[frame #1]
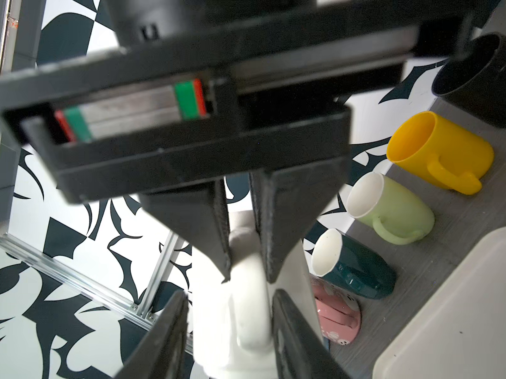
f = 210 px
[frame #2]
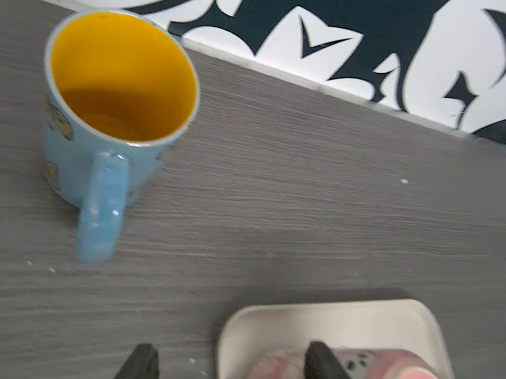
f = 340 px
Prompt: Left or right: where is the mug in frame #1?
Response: right

